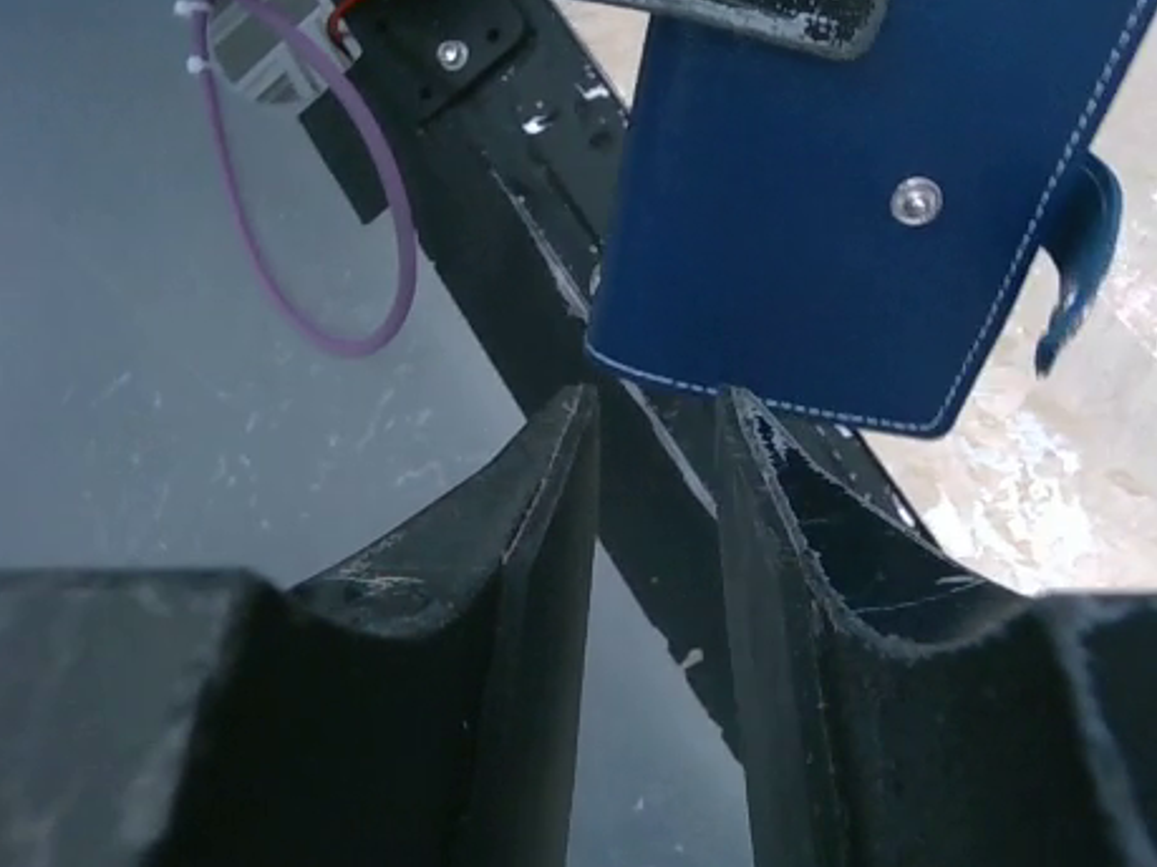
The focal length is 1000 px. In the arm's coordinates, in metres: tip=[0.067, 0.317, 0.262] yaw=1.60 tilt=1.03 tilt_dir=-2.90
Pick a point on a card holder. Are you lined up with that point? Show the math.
Card holder: pixel (830, 230)
Where the gripper would land if it went straight down: (867, 406)
Error right in the image ≈ 0.022 m (as if seen from straight overhead; perspective puts the point's pixel left of the landing spot)
Error up in the image ≈ 0.031 m
Image right, in the arm's axes = (cos(yaw), sin(yaw)) = (cos(1.60), sin(1.60)) = (-0.029, 1.000)
Image up, in the arm's axes = (-sin(yaw), cos(yaw)) = (-1.000, -0.029)
Move = error right × image right + error up × image up = 0.022 × (-0.029, 1.000) + 0.031 × (-1.000, -0.029) = (-0.032, 0.021) m
New position = tip + move = (0.067, 0.317) + (-0.032, 0.021) = (0.035, 0.338) m
Length of the move = √((-0.032)² + 0.021²) = 0.038 m
Lined up (within 0.02 m)? 0.038 ≥ 0.02, so no
